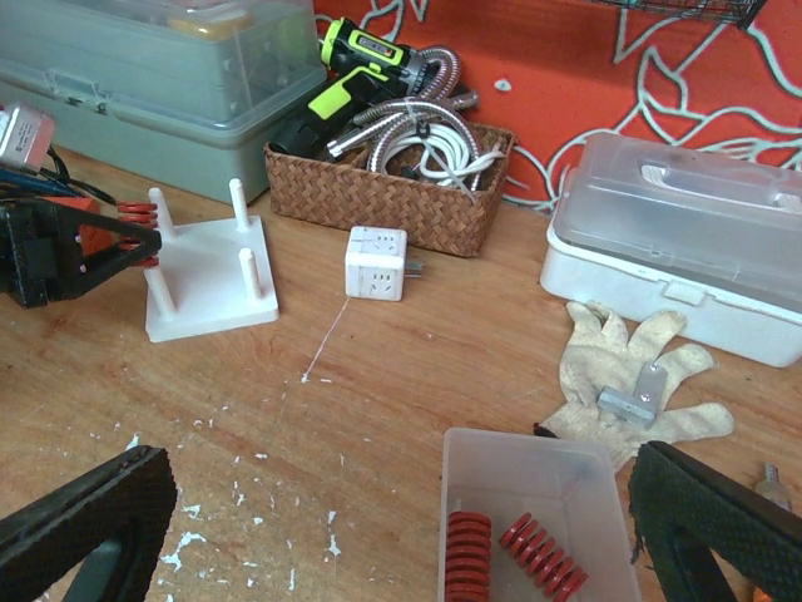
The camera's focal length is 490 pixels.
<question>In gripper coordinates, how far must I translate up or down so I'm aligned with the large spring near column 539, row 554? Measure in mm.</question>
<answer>Down: 211 millimeters.</answer>
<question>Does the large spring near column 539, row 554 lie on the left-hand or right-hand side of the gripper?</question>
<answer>Right.</answer>
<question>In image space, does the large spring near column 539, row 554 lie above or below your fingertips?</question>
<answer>Below.</answer>
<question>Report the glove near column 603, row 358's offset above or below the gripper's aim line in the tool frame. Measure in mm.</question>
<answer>Down: 184 millimeters.</answer>
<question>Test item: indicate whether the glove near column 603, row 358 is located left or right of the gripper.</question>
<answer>Right.</answer>
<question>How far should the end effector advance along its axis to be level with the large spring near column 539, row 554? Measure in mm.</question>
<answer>132 millimeters.</answer>
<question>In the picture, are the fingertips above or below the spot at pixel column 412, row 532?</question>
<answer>Above.</answer>
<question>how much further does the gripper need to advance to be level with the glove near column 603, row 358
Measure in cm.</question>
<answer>31.7 centimeters.</answer>
